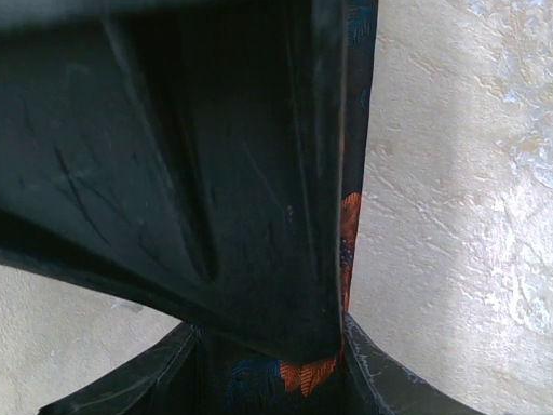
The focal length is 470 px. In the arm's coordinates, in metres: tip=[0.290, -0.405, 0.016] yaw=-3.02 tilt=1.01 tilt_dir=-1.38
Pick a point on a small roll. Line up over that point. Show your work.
Small roll: at (272, 412)
Going straight down, the gripper lands at: (275, 317)
Error right in the picture: about 0.005 m
Error up in the picture: about -0.023 m
Picture right, in the arm's axes = (cos(yaw), sin(yaw)) = (cos(-3.02), sin(-3.02)) = (-0.993, -0.121)
Picture up, in the arm's axes = (-sin(yaw), cos(yaw)) = (0.121, -0.993)
Move = error right * picture right + error up * picture up = 0.005 * (-0.993, -0.121) + (-0.023) * (0.121, -0.993) = (-0.008, 0.022) m
New position = tip + move = (0.290, -0.405) + (-0.008, 0.022) = (0.282, -0.383) m
Length of the move = sqrt((-0.008)^2 + 0.022^2) = 0.023 m
Lined up to begin with (within 0.02 m)? 0.023 >= 0.02, so no
